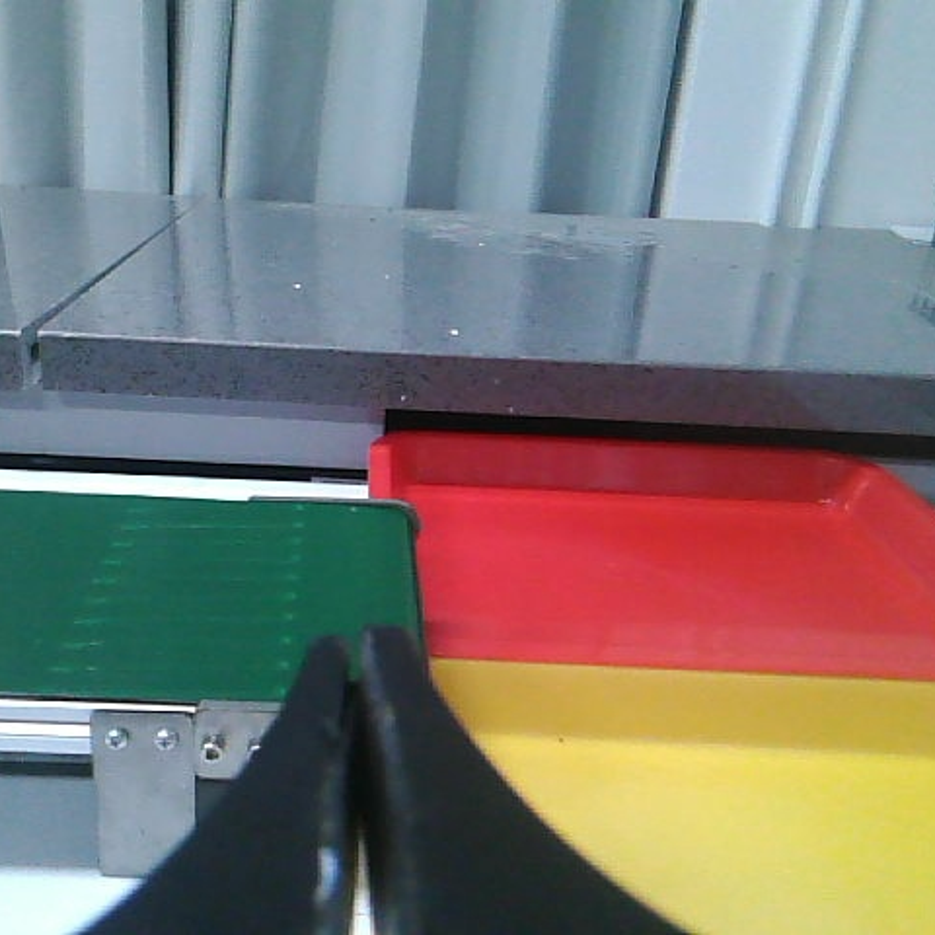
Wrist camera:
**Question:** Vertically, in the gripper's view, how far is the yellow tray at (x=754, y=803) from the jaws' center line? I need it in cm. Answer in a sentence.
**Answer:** In the end effector frame, the vertical misalignment between the approach axis and the yellow tray at (x=754, y=803) is 18.6 centimeters down.

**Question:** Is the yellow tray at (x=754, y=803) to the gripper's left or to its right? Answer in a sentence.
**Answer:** To reach the yellow tray at (x=754, y=803), the hand has to go right.

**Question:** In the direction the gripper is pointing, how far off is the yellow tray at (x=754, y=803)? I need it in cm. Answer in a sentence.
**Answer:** The axial distance from the jaws to the yellow tray at (x=754, y=803) is 20.0 centimeters.

